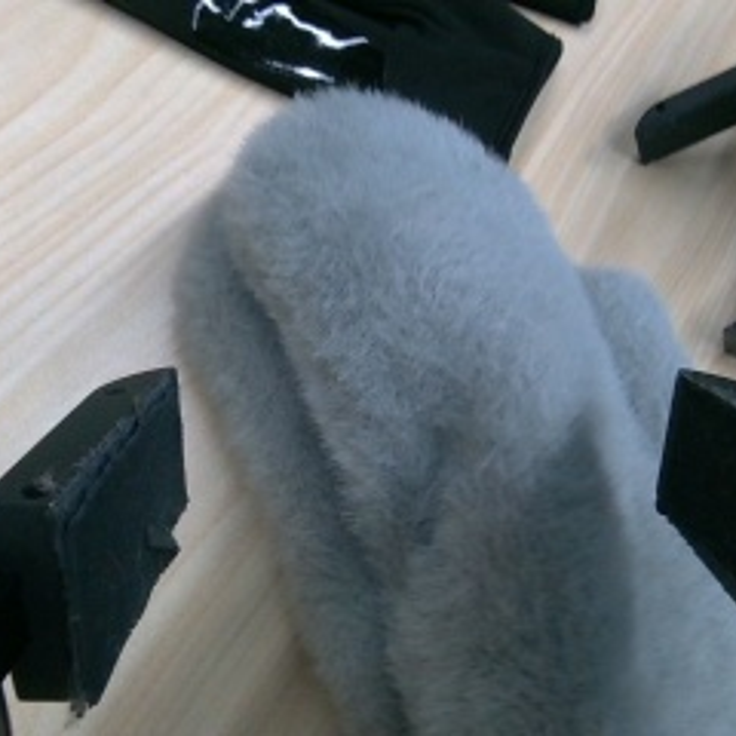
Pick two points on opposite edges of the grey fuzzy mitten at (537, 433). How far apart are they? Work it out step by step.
Real size ≈ 11.7 cm
Edges: (280, 554), (680, 367)
Apparent size = sqrt((680 - 280)^2 + (554 - 367)^2) = 442 px
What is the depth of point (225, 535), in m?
0.161
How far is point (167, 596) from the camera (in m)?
0.152
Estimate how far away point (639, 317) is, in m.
0.185
